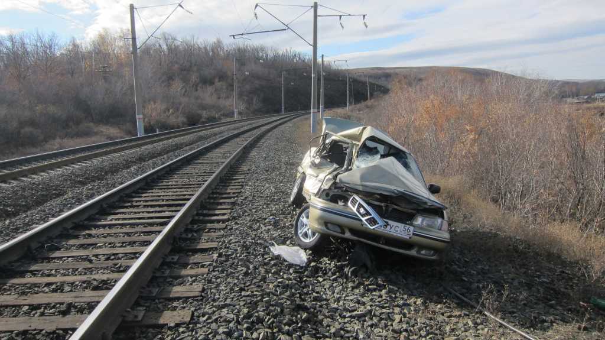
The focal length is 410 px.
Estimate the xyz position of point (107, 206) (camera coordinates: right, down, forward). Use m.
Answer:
(-3.42, 0.64, 7.18)

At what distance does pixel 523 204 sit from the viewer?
8.45 metres

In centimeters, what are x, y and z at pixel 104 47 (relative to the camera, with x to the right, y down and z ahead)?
(-3422, -2128, 7088)

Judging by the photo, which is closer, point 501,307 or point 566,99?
point 501,307

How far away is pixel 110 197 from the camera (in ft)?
24.6

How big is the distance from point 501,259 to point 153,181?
744 cm

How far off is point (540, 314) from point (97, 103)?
36.8 m

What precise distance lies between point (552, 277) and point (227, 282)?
3987mm

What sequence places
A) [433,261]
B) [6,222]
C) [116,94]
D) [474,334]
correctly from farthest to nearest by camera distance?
[116,94] → [6,222] → [433,261] → [474,334]

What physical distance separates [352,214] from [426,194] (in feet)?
3.11

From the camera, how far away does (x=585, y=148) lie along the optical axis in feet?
25.6

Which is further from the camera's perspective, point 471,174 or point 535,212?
point 471,174

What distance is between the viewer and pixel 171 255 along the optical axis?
499cm

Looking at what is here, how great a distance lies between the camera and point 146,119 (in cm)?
3550

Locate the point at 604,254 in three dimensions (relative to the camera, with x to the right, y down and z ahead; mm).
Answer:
(4061, 1138, 5512)

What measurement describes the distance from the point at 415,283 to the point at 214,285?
2198 mm

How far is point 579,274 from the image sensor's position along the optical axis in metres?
5.17

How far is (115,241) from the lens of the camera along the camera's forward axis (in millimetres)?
5422

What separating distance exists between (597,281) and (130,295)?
526 centimetres

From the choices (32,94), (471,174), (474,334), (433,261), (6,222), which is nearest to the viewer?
(474,334)

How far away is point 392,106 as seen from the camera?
21.2 meters

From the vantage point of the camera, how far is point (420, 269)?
5000 millimetres

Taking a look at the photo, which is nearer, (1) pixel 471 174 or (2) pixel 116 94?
(1) pixel 471 174
